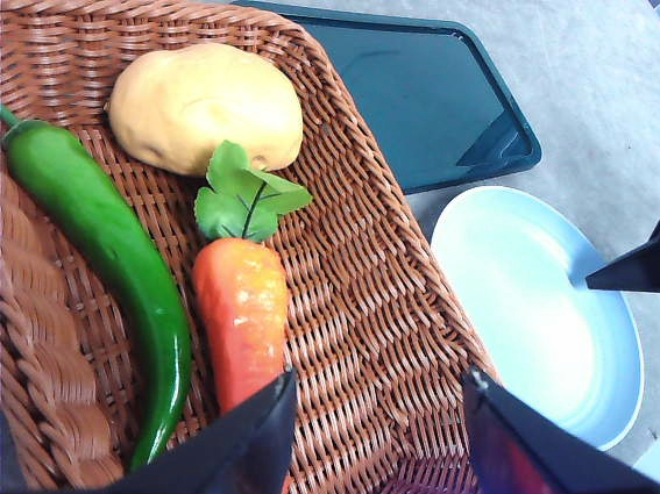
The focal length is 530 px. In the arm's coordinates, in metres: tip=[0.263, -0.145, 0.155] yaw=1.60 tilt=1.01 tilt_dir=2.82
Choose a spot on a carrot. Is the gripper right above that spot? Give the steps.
Carrot: pixel (242, 320)
Where the gripper would land: (231, 487)
Offset right in the image ≈ -0.015 m, ignoring height (the point only appears right of the landing spot because of the viewpoint)
Offset up in the image ≈ 0.060 m
Image right, in the arm's axes = (cos(yaw), sin(yaw)) = (cos(1.60), sin(1.60)) = (-0.029, 1.000)
Image up, in the arm's axes = (-sin(yaw), cos(yaw)) = (-1.000, -0.029)
Move = offset right · image right + offset up · image up = -0.015 · (-0.029, 1.000) + 0.060 · (-1.000, -0.029) = (-0.060, -0.017) m
Goal = tip + move = (0.263, -0.145) + (-0.060, -0.017) = (0.203, -0.162) m
Distance to move = √((-0.060)² + (-0.017)²) = 0.062 m
Lined up (within 0.02 m)? 0.062 ≥ 0.02, so no
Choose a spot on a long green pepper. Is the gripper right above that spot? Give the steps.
Long green pepper: pixel (112, 255)
Where the gripper would land: (231, 487)
Offset right in the image ≈ -0.072 m
Offset up in the image ≈ 0.078 m
Image right, in the arm's axes = (cos(yaw), sin(yaw)) = (cos(1.60), sin(1.60)) = (-0.029, 1.000)
Image up, in the arm's axes = (-sin(yaw), cos(yaw)) = (-1.000, -0.029)
Move = offset right · image right + offset up · image up = -0.072 · (-0.029, 1.000) + 0.078 · (-1.000, -0.029) = (-0.076, -0.074) m
Goal = tip + move = (0.263, -0.145) + (-0.076, -0.074) = (0.187, -0.219) m
Distance to move = √((-0.076)² + (-0.074)²) = 0.106 m
Lined up (within 0.02 m)? 0.106 ≥ 0.02, so no
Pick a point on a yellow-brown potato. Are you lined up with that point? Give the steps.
Yellow-brown potato: pixel (207, 107)
Where the gripper would land: (231, 487)
Offset right in the image ≈ -0.051 m
Offset up in the image ≈ 0.148 m
Image right, in the arm's axes = (cos(yaw), sin(yaw)) = (cos(1.60), sin(1.60)) = (-0.029, 1.000)
Image up, in the arm's axes = (-sin(yaw), cos(yaw)) = (-1.000, -0.029)
Move = offset right · image right + offset up · image up = -0.051 · (-0.029, 1.000) + 0.148 · (-1.000, -0.029) = (-0.147, -0.055) m
Goal = tip + move = (0.263, -0.145) + (-0.147, -0.055) = (0.116, -0.200) m
Distance to move = √((-0.147)² + (-0.055)²) = 0.157 m
Lined up (within 0.02 m)? 0.157 ≥ 0.02, so no
